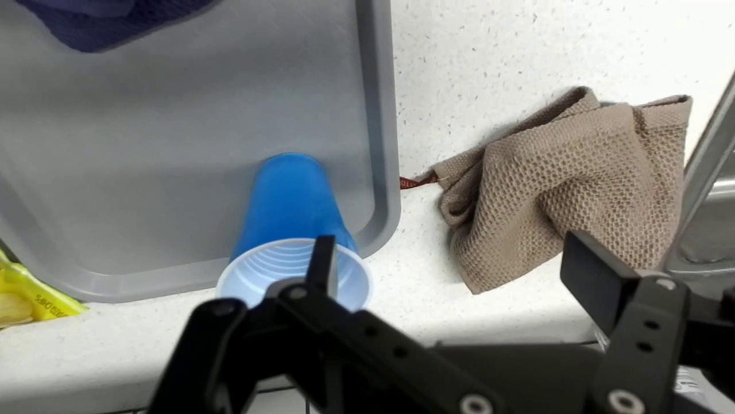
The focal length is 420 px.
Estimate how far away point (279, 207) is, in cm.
25.8
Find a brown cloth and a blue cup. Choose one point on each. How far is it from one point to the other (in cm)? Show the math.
Brown cloth: at (573, 183), depth ≈ 34.6 cm
Blue cup: at (289, 201), depth ≈ 26.2 cm
Gap across the image ≈ 21.9 cm
Depth gap = 34.6 - 26.2 = 8.4 cm
Straight-line distance = √(gap across the image² + depth gap²) = √(21.9² + 8.4²) = 23.5 cm
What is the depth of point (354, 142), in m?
0.329
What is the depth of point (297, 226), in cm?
23.6
